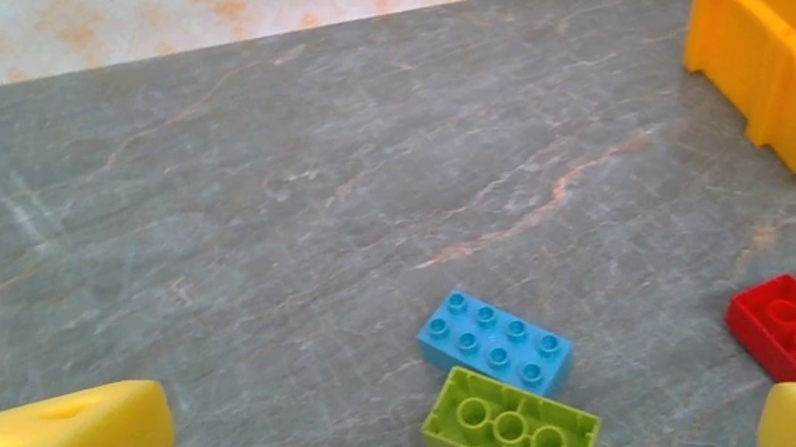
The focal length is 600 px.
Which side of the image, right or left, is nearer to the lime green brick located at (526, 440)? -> right
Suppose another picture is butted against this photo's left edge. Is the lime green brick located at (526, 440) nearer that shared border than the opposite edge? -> no
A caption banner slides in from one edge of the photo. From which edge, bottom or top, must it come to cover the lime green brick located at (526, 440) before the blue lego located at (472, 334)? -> bottom
